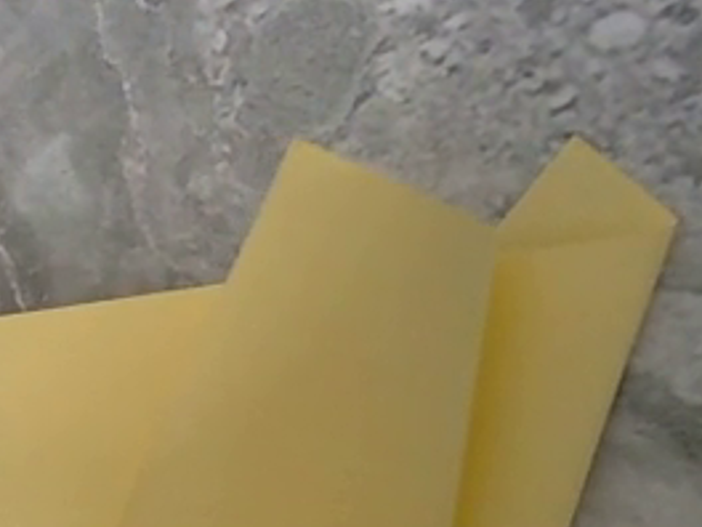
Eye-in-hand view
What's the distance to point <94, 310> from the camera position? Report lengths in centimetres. About 9.6 centimetres.
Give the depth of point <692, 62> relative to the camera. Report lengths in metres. Estimated at 0.074 metres.
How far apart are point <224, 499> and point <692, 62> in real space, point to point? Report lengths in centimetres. It's about 4.8 centimetres.
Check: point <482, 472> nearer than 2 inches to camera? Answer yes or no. no
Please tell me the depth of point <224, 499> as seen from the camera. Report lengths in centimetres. Looks like 8.9 centimetres.
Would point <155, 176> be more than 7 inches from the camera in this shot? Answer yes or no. no
